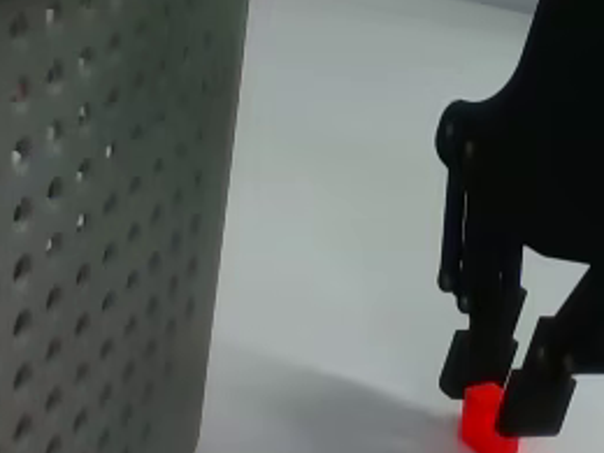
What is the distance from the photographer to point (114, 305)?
275mm

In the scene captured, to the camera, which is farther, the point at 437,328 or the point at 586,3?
the point at 437,328

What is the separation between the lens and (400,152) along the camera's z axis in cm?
58.0

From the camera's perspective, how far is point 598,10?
310 mm

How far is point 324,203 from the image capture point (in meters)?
0.526

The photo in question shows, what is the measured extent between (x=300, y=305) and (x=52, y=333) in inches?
8.05

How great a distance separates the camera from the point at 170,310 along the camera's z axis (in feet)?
0.995

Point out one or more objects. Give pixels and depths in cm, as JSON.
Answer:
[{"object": "small red block", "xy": [486, 419], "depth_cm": 37.6}]

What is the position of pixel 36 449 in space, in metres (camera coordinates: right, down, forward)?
(-0.046, 0.039, 0.255)

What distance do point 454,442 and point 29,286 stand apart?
17.5cm

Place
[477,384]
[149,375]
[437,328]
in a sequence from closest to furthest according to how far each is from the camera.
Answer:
[149,375] < [477,384] < [437,328]

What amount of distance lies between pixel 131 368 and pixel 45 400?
0.121ft

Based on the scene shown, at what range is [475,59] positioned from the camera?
0.707 meters

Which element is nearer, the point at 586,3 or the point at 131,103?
the point at 131,103

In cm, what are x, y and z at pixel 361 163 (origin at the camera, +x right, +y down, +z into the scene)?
(2.4, -2.5, 56.6)

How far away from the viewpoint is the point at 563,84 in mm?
320

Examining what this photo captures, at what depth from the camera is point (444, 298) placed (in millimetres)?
463
